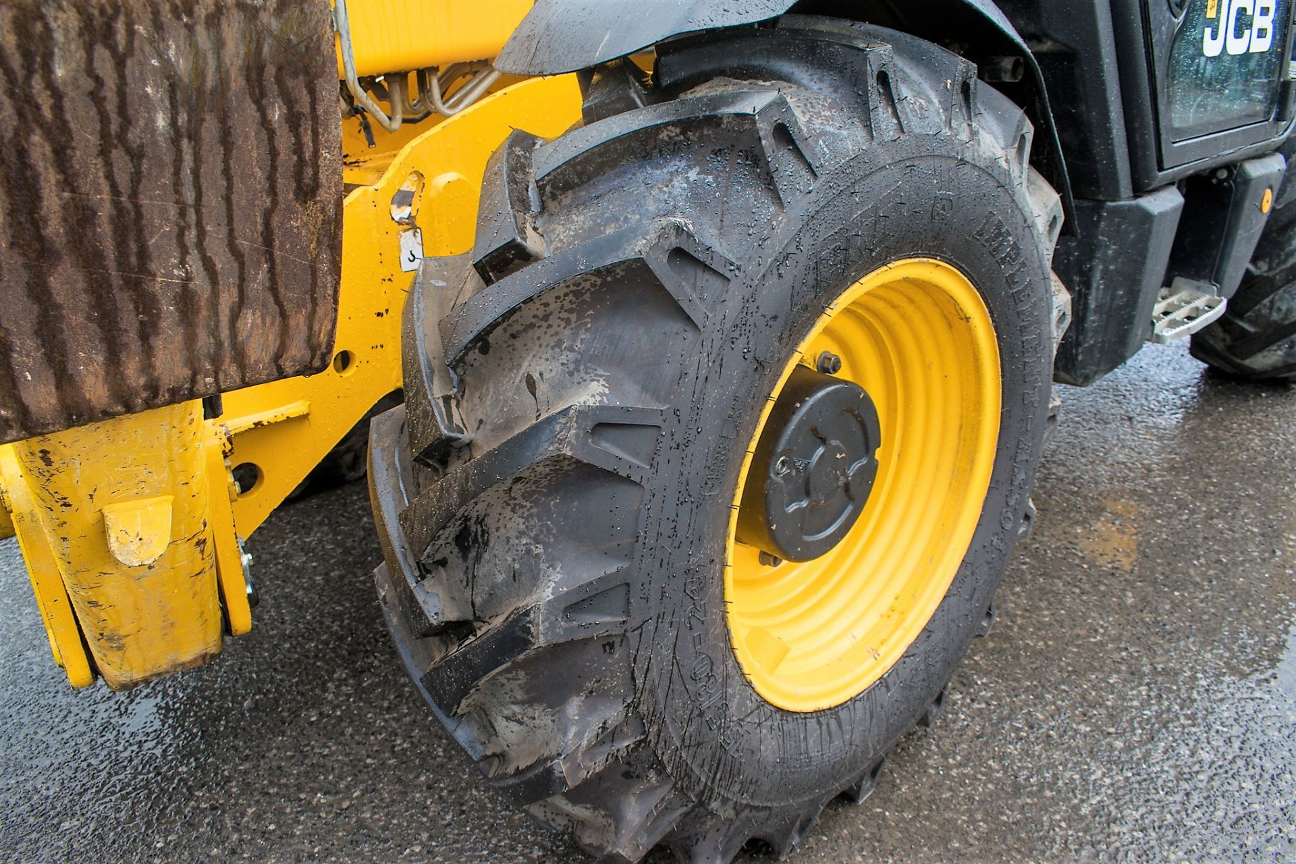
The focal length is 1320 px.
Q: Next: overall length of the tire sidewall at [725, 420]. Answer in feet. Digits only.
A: 2.8
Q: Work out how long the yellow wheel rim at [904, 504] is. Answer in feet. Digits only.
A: 2.3
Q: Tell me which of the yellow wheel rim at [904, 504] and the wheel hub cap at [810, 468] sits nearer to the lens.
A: wheel hub cap
